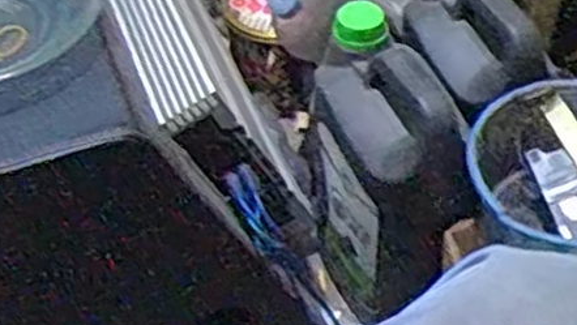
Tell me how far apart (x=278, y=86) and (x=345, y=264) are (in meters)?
0.318

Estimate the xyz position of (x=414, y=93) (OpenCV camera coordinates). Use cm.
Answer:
(11.5, -6.3, 82.9)

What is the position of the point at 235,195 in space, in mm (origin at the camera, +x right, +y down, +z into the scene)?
(-49, 30, 841)

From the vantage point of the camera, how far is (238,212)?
2.809 feet

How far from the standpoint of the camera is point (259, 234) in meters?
0.863

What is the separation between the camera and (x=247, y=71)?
1211 millimetres

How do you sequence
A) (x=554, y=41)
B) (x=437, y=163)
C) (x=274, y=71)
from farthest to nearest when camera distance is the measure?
1. (x=274, y=71)
2. (x=554, y=41)
3. (x=437, y=163)

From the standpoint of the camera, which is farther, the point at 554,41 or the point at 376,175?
the point at 554,41

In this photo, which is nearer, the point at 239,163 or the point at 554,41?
the point at 239,163

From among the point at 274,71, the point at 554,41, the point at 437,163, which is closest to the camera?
the point at 437,163

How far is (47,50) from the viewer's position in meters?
0.723

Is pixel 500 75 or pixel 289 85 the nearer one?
pixel 500 75

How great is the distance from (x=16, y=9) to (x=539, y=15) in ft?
1.825

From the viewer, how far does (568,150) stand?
2.756 ft

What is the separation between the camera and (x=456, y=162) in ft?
2.699

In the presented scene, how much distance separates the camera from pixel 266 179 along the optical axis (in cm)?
87.9

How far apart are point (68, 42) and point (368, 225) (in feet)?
1.173

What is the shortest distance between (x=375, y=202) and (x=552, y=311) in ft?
1.448

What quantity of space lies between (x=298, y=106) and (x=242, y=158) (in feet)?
1.274

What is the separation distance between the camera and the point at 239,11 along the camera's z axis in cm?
116.6

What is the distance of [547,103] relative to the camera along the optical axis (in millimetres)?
839

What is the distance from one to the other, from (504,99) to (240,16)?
0.437 m

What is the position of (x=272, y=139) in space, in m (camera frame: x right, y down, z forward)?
(-0.022, -0.031, 1.188)
